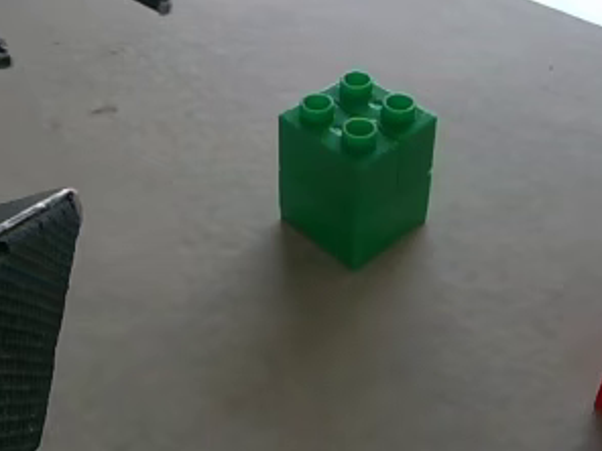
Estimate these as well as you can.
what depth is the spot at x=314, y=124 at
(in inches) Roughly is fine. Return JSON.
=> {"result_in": 8}
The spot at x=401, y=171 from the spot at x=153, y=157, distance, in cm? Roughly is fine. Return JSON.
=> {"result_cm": 9}
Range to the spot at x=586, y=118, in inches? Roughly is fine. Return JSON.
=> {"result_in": 11}
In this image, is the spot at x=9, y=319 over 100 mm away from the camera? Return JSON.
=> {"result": false}
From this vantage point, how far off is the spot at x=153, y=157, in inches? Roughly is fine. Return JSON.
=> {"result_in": 10}
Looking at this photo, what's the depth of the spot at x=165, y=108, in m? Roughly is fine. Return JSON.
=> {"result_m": 0.28}
